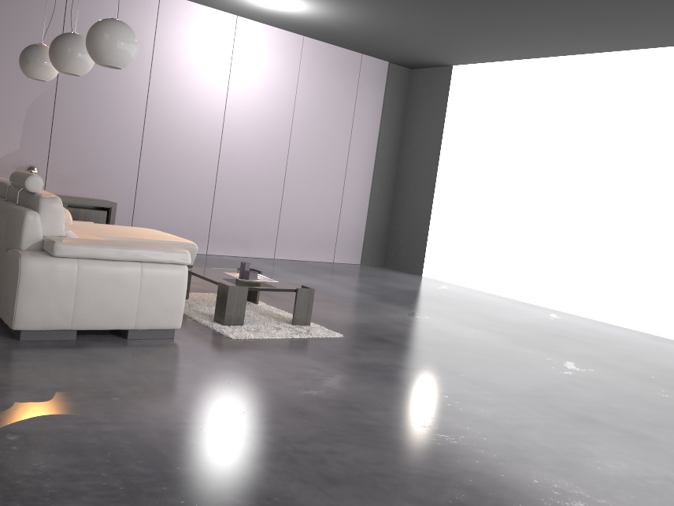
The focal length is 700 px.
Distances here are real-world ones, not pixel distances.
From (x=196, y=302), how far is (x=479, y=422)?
272 cm

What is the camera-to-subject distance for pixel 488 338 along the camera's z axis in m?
5.63

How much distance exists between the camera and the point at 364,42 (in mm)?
9100

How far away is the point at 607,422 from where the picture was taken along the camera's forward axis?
3636 millimetres

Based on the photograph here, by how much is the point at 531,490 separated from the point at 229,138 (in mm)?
6954

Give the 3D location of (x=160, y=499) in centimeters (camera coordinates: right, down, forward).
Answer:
(-53, 74, 213)

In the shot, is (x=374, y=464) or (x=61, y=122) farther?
(x=61, y=122)

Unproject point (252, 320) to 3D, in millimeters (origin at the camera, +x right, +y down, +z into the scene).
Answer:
(-599, 476, 4972)

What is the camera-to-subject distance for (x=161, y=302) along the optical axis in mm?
4050

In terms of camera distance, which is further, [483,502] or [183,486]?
[483,502]

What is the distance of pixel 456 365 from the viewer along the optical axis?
14.7 feet

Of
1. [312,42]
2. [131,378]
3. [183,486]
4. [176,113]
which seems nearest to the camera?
[183,486]

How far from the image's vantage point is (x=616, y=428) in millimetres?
3541

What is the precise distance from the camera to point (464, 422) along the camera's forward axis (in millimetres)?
3303

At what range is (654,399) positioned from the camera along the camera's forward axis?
4297 millimetres

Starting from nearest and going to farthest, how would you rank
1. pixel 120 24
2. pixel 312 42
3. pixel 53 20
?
1. pixel 120 24
2. pixel 53 20
3. pixel 312 42

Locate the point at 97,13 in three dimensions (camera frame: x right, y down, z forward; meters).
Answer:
(-2.62, -2.63, 7.64)

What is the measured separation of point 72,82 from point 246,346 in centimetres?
476

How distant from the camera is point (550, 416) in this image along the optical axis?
3.60 m

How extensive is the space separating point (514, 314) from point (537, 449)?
14.1ft

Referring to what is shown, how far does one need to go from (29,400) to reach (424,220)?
7.69 m

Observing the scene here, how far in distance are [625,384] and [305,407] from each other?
2502 mm

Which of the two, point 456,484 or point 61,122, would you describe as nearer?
point 456,484
